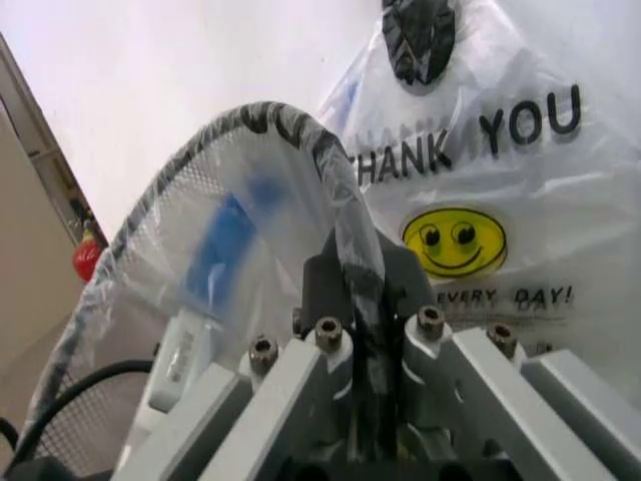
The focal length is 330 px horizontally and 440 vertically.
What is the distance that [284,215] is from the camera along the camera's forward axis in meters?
0.169

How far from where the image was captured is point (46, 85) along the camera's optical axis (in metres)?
0.654

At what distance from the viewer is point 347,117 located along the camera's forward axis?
0.390m

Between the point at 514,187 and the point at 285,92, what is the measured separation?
287 mm

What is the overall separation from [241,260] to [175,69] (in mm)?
406

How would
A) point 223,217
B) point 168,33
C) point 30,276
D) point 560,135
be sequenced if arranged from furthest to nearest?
point 30,276
point 168,33
point 560,135
point 223,217

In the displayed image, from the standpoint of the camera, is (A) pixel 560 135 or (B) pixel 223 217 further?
(A) pixel 560 135

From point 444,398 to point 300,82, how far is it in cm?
39.2

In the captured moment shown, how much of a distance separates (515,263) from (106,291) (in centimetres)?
36.1

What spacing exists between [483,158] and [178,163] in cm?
27.8

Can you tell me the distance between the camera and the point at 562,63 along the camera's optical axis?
0.280 metres

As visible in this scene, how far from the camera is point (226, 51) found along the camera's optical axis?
0.449m

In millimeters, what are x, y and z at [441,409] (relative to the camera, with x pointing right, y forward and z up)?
(32, 85, -33)

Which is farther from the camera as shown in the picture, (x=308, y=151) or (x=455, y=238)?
(x=455, y=238)

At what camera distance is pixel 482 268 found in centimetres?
34.9

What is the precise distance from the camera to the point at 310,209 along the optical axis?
156 millimetres

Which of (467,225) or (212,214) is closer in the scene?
(212,214)

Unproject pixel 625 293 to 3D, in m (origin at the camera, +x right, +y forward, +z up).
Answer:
(0.295, 0.308, -0.036)

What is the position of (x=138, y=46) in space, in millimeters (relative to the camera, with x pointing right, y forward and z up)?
(-284, 508, 234)

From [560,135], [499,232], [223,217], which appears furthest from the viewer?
[499,232]

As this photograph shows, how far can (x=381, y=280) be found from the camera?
0.101 meters

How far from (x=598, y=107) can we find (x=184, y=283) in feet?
1.147

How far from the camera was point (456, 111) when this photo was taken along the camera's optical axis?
0.317 metres
